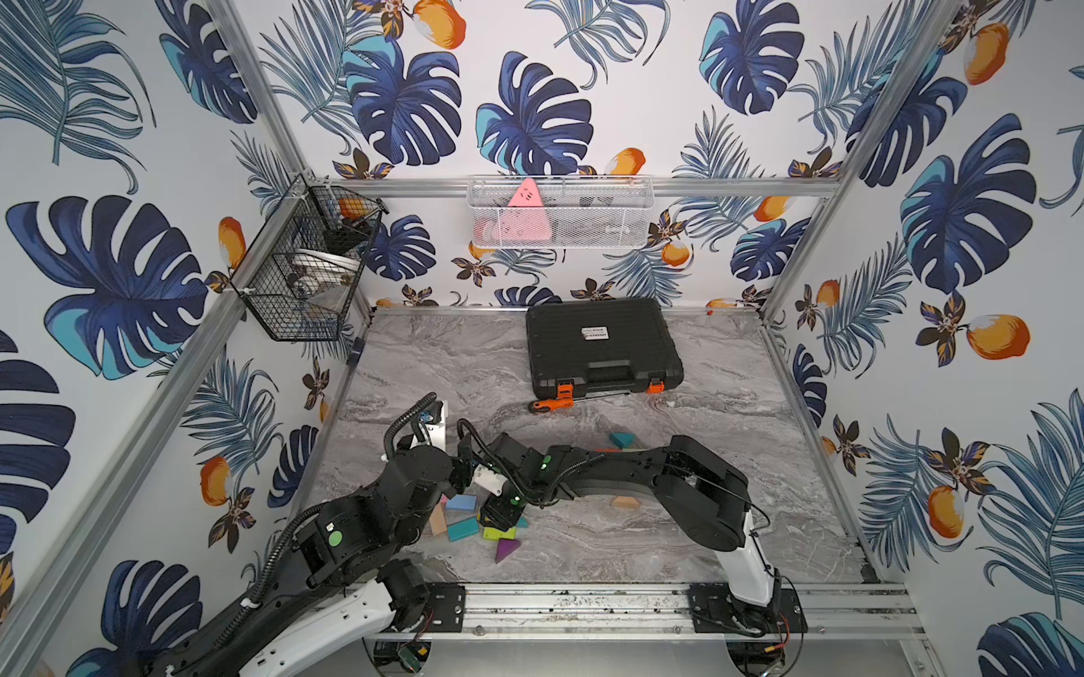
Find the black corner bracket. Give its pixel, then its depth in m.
(359, 342), 1.163 m
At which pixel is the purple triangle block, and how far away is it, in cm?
(505, 547), 81.6 cm
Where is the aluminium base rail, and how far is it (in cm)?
(493, 610), 77.1 cm
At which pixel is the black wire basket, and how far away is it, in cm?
(296, 281), 84.9 cm
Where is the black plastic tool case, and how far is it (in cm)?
(580, 346), 108.5 cm
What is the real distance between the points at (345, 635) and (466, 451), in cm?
29.7
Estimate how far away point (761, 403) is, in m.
1.044
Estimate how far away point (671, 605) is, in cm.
77.1
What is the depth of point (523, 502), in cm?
75.5
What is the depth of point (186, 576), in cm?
64.1
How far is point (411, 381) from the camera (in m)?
1.086
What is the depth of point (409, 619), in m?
0.660
